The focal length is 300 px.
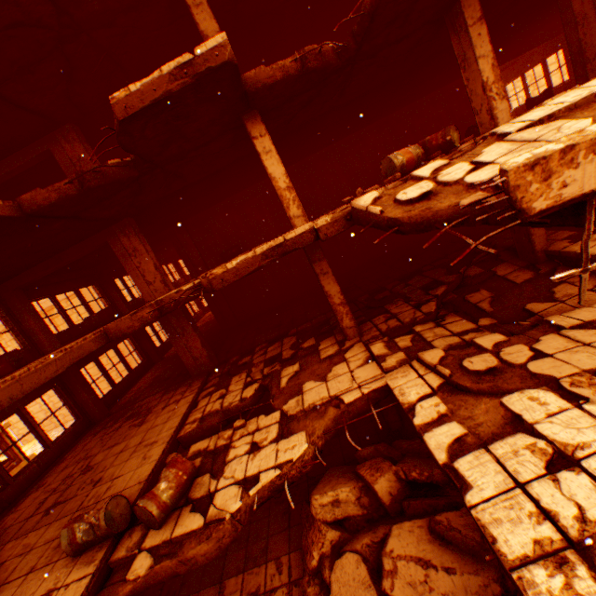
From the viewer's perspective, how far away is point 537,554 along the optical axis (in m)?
2.42

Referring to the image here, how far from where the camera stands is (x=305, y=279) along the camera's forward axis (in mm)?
15086

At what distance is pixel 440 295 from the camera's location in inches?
310

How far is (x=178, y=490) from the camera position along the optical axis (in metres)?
4.88

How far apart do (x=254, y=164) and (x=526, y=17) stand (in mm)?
9641

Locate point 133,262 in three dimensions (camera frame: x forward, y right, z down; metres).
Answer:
(9.71, -5.36, -1.17)

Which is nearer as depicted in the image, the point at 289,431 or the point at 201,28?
the point at 289,431

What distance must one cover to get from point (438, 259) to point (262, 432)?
8.10 metres

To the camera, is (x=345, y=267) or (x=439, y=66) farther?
(x=345, y=267)

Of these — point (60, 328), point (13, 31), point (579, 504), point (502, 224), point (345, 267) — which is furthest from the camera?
point (60, 328)

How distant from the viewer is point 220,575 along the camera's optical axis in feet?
22.0

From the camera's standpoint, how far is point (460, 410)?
165 inches

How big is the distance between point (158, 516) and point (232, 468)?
1.22 metres

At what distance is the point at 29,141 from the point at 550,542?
43.9 ft

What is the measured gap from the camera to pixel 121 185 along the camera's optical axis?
6.77 metres

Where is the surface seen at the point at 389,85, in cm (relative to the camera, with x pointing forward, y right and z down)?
(924, 284, -660)

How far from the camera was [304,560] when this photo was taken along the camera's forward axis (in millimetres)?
5605

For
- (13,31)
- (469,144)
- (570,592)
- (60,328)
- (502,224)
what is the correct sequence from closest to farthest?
(570,592) < (502,224) < (469,144) < (13,31) < (60,328)

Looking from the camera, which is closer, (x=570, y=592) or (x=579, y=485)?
(x=570, y=592)

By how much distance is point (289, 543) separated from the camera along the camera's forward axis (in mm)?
6641

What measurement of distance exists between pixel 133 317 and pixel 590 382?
7861 millimetres

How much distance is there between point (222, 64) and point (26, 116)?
22.5 feet

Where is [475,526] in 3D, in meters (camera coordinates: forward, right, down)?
(4.23, 2.52, 3.24)
